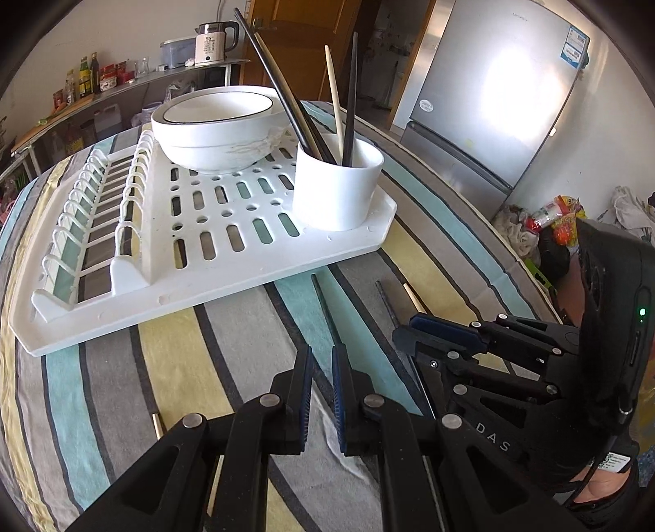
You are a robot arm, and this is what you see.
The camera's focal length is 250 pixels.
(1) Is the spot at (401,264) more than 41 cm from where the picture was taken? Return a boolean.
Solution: false
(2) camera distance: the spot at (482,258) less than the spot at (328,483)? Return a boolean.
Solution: false
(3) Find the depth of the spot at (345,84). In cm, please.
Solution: about 233.8 cm
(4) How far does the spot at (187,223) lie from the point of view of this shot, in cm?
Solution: about 18.7 cm
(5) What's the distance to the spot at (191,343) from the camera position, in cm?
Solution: about 14.1 cm
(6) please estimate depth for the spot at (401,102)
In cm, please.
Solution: about 214.8 cm
